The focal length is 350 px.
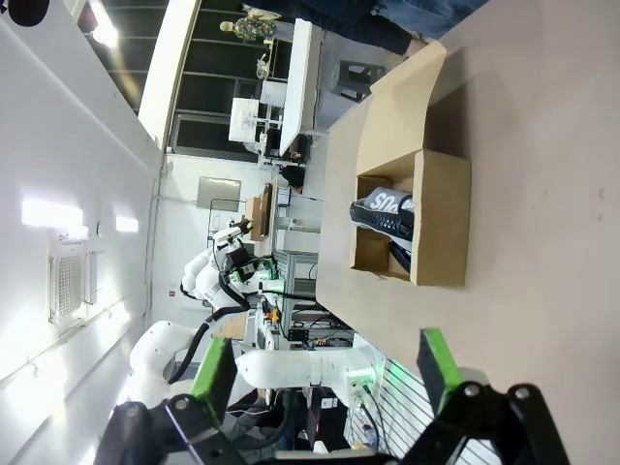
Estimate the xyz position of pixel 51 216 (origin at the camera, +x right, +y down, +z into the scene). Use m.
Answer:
(-2.014, -0.184, 2.196)

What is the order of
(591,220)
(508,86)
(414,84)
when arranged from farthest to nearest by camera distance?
1. (414,84)
2. (508,86)
3. (591,220)

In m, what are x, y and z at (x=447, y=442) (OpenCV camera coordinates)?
(0.036, 0.054, 0.077)

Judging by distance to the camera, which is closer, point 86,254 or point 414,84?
point 414,84

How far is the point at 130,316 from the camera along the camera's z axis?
177.36 inches

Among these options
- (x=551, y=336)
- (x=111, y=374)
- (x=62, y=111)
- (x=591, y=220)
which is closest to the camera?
(x=591, y=220)

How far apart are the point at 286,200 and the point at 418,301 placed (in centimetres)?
547.2

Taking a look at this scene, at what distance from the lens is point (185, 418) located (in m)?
0.09

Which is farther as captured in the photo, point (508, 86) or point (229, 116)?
point (229, 116)

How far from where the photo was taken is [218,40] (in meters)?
6.26

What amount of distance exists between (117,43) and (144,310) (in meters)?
5.08

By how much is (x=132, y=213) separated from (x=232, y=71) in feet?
11.86

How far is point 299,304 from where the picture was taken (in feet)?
8.52

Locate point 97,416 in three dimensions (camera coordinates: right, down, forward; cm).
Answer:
(-237.0, 195.8, 302.8)

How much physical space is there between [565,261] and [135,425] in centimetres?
38.0

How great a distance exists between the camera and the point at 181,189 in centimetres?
603.8

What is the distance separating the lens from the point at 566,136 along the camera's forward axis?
29.2 cm

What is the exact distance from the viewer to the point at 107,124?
10.203 feet

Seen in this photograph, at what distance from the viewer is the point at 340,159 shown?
41.28 inches

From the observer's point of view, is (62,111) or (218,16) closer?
(62,111)

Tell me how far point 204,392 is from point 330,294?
0.95 m

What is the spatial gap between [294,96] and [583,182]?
1918 mm

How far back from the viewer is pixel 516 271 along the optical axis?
1.186 feet
